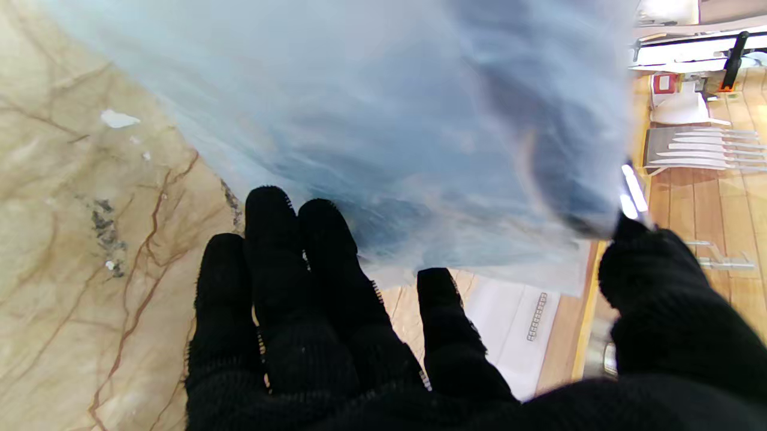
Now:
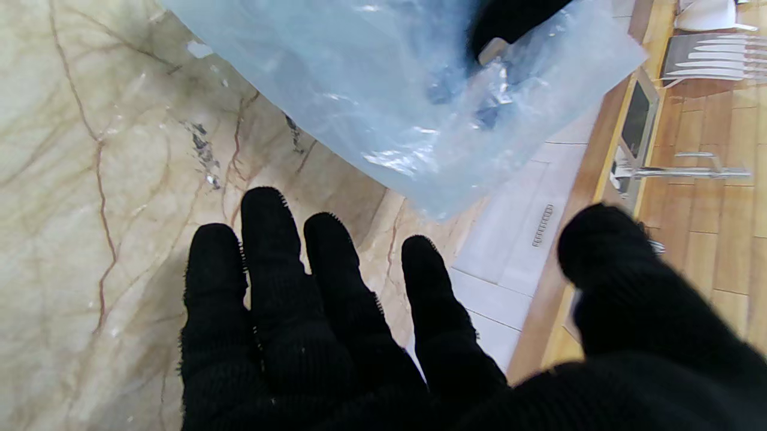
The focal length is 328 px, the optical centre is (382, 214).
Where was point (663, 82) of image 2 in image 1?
[647, 170]
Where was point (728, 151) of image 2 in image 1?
[726, 240]
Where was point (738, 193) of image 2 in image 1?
[746, 286]
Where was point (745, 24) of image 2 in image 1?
[718, 119]
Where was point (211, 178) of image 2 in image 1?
[111, 264]
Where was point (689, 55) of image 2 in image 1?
[669, 145]
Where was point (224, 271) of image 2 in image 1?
on the gripper
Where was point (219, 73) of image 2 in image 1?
[139, 145]
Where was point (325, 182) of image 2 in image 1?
hidden
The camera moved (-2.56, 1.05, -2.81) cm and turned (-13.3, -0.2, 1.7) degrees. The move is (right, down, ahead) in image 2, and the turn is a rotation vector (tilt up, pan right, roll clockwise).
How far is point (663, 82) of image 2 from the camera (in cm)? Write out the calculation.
Match in image 1: (647, 170)
Lens distortion: small
Corrected for the turn = (647, 170) rotated by (13.3, 0.2, -1.7) degrees = (663, 80)
Disparity in y = 80 - 82 = -2 px, too small to triangulate
Depth ≈ 57.2 cm
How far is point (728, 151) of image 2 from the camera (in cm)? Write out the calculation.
Match in image 1: (726, 240)
Lens distortion: too large to triangulate
Depth ≈ 43.4 cm
